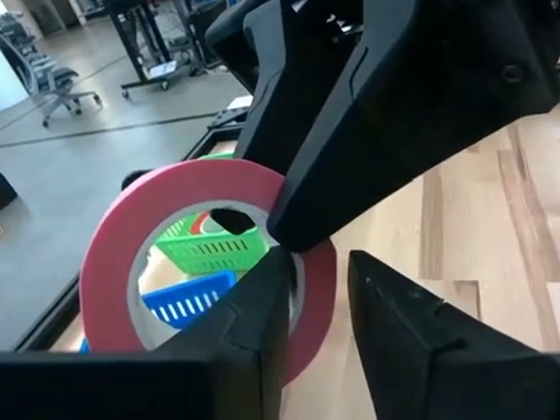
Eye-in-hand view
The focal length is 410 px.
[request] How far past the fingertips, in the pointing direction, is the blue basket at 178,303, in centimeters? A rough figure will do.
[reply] about 17 centimeters
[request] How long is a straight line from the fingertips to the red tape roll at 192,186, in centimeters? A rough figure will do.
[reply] about 4 centimeters
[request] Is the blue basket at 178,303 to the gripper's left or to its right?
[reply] left
